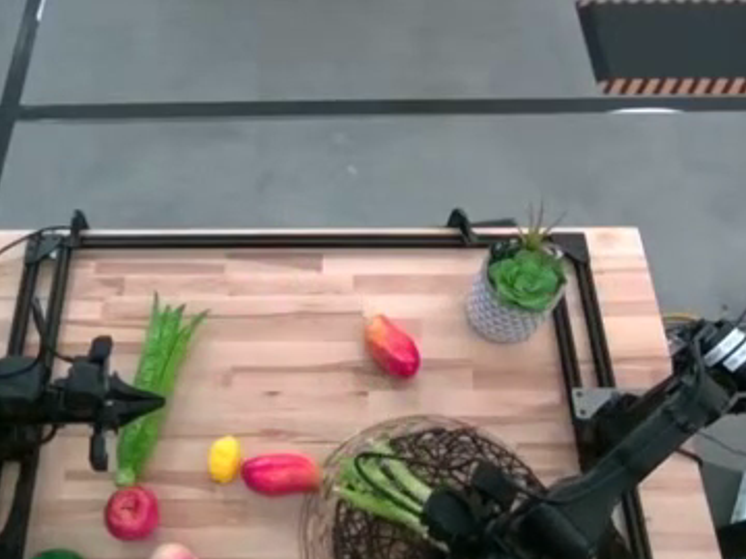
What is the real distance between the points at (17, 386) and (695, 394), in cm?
74.2
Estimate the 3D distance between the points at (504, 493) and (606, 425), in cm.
19.9
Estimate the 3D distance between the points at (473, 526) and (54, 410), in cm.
54.6
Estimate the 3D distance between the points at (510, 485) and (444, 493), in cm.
11.9
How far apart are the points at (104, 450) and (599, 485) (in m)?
0.584
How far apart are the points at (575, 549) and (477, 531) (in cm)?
12.9
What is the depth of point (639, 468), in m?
0.630
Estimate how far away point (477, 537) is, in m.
0.732
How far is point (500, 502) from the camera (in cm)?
80.6
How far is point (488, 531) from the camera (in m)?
0.729
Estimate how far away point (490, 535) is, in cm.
72.5
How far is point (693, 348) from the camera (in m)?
0.674
